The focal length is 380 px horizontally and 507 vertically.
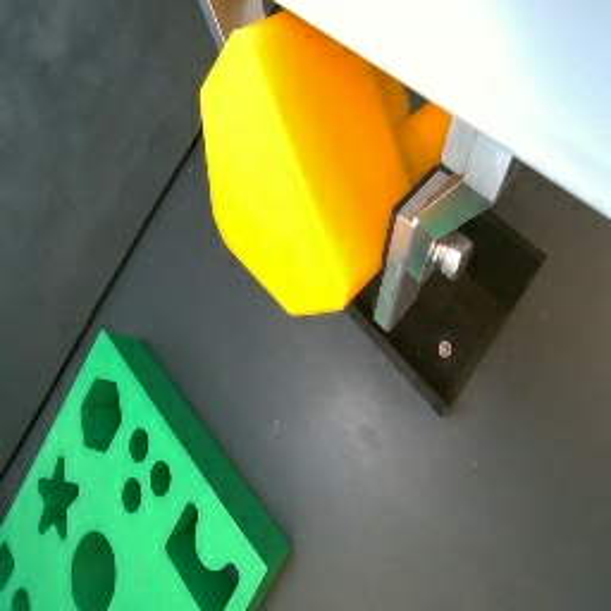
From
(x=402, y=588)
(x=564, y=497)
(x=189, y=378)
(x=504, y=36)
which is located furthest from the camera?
(x=189, y=378)

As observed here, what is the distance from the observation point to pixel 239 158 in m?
0.123

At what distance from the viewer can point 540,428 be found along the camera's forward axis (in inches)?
10.30

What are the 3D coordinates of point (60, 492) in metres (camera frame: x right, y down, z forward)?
(-0.238, 0.139, 0.371)

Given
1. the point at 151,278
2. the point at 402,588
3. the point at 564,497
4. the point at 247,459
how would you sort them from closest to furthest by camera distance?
1. the point at 564,497
2. the point at 402,588
3. the point at 247,459
4. the point at 151,278

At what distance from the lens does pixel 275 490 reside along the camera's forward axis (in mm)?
325

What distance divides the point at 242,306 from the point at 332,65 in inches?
10.31

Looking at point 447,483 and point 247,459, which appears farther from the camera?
point 247,459

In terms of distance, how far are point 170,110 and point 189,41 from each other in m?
0.056

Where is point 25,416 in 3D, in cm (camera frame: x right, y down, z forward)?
(-32.2, 9.6, 43.5)

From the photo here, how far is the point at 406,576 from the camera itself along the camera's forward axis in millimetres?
278

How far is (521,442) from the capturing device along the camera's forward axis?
0.868 feet

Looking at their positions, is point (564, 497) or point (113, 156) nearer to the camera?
point (564, 497)

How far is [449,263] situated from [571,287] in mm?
221

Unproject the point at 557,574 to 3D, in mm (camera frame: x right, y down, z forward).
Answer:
(172, 133, 246)

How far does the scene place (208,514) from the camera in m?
0.290

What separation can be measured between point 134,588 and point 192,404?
0.124 meters

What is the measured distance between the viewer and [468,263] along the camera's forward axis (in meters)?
0.284

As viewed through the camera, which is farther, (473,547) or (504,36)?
(473,547)

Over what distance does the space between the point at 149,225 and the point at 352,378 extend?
266 mm

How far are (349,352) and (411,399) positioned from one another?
0.058 metres

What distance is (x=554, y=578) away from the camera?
24.6 cm

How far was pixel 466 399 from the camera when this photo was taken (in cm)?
28.2
